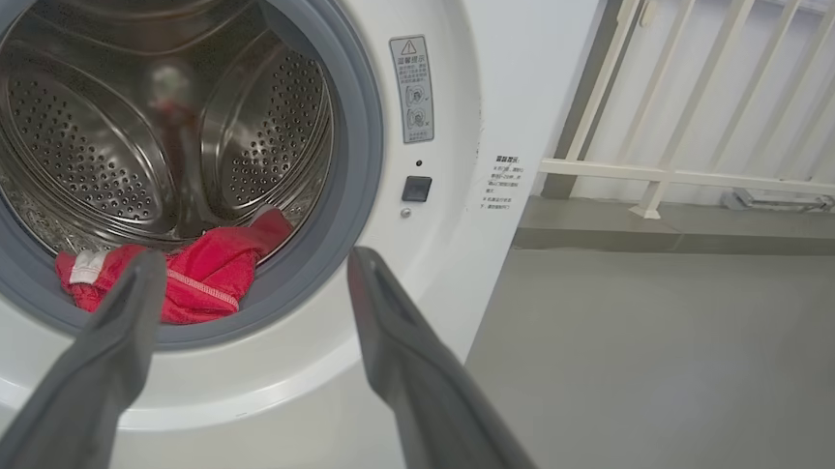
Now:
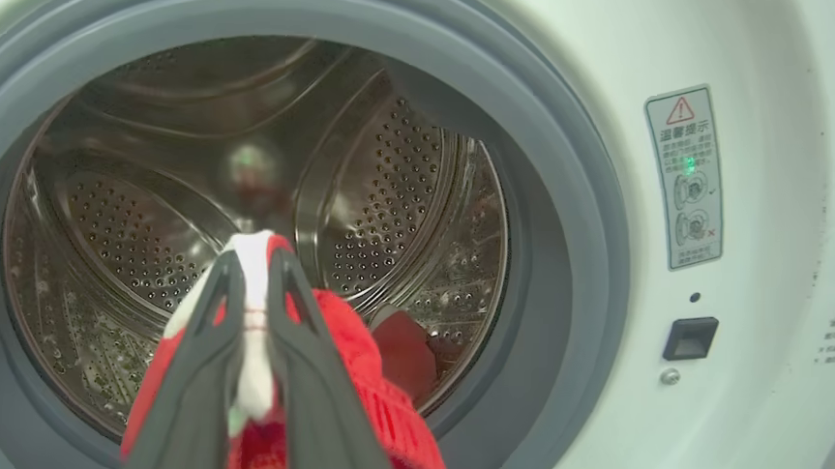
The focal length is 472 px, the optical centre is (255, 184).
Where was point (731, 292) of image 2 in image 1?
[438, 161]
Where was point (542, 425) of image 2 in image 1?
[333, 240]
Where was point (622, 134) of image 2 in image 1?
[376, 56]
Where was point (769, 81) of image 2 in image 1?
[455, 36]
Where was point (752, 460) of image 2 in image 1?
[452, 271]
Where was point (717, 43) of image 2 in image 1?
[426, 11]
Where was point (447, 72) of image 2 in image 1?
[282, 5]
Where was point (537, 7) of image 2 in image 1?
out of view
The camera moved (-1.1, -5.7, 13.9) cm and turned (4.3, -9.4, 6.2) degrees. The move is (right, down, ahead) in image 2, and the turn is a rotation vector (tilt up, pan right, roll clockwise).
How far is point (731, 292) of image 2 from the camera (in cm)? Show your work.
Same point in image 1: (438, 161)
Lens distortion: too large to triangulate
Estimated depth ≈ 19.6 cm
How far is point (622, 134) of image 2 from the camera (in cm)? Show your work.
Same point in image 1: (376, 56)
Lens distortion: too large to triangulate
Estimated depth ≈ 17.2 cm
